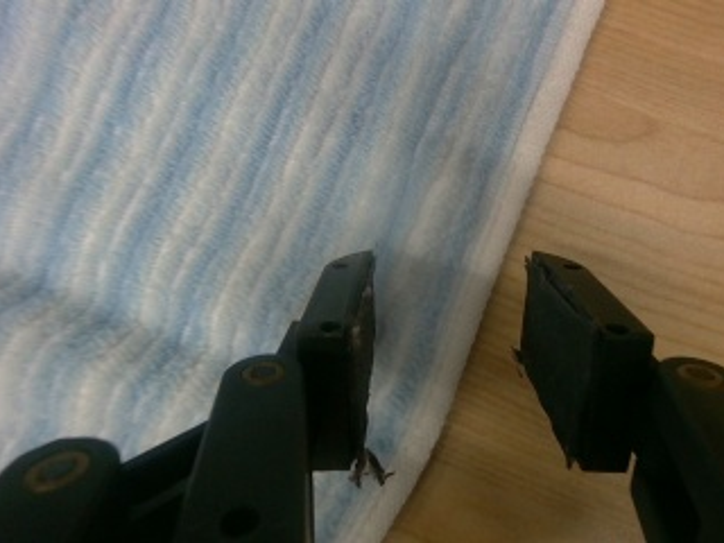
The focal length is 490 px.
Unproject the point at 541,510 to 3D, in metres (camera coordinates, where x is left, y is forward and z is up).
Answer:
(-0.043, 0.114, -0.057)

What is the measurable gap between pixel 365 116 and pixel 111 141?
0.07 meters

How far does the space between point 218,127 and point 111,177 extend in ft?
0.10

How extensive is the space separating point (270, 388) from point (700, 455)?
5.4 cm

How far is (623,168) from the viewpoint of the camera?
4.54 inches

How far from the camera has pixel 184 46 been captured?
5.05 inches

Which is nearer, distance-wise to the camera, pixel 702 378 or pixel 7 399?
pixel 702 378

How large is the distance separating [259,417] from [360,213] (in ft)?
0.23

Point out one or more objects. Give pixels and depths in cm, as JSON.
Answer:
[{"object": "towel", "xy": [207, 170], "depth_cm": 12.6}]

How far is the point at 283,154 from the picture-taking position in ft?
0.41

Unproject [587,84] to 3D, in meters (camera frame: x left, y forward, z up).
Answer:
(-0.056, 0.117, 0.046)

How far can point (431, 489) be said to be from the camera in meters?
0.12

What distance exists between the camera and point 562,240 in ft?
0.38

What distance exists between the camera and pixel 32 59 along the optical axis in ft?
0.43

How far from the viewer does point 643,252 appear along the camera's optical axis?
0.374 feet

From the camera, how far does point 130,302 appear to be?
0.13 m

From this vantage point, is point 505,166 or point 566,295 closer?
point 566,295
